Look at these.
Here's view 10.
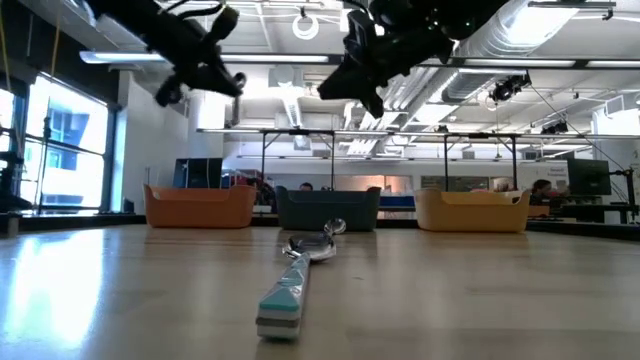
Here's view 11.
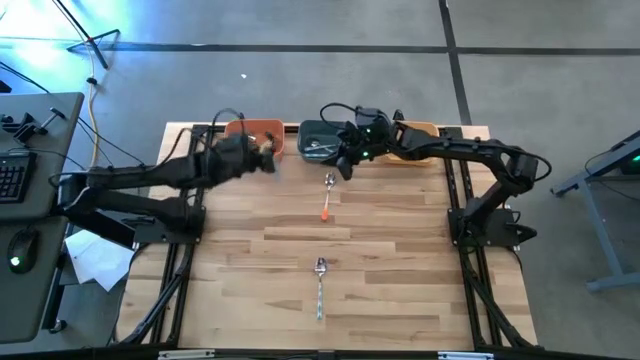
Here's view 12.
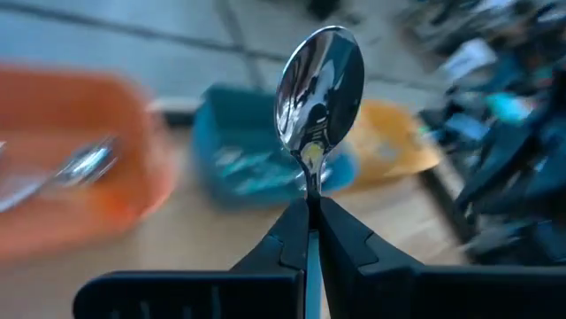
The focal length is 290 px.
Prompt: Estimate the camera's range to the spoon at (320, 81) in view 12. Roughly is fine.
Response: 11cm

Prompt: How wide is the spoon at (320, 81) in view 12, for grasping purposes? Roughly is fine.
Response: 3cm

